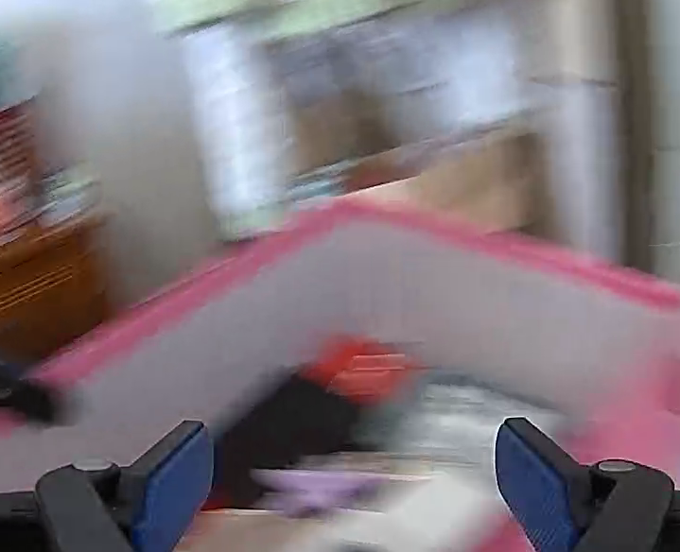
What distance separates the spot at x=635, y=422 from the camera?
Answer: 23 centimetres
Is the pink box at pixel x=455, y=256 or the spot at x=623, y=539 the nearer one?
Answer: the spot at x=623, y=539
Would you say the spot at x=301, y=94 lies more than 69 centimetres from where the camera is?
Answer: yep
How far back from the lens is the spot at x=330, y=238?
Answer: 39 centimetres
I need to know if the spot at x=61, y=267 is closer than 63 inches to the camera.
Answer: yep
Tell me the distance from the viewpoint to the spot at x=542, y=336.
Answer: 32 centimetres
